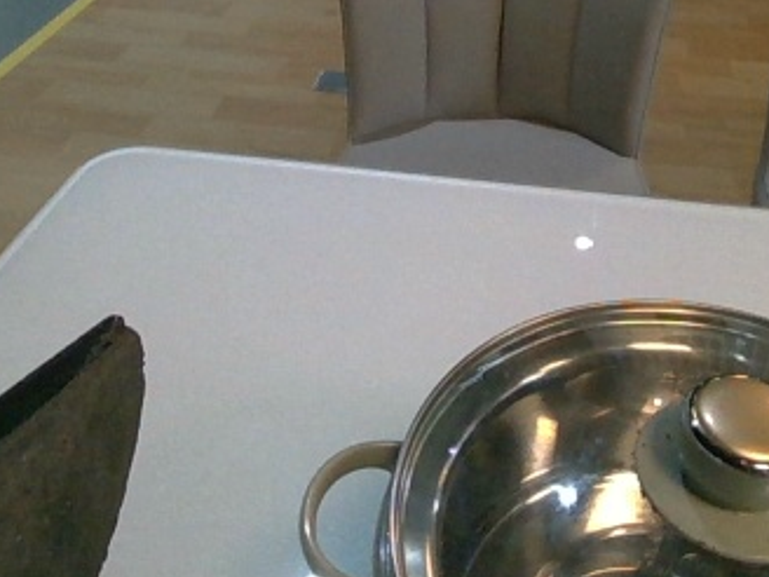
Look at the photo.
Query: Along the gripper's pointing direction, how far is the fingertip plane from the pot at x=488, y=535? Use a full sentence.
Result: Along the gripper's pointing direction, the pot at x=488, y=535 lies ahead of the fingertips by 194 mm.
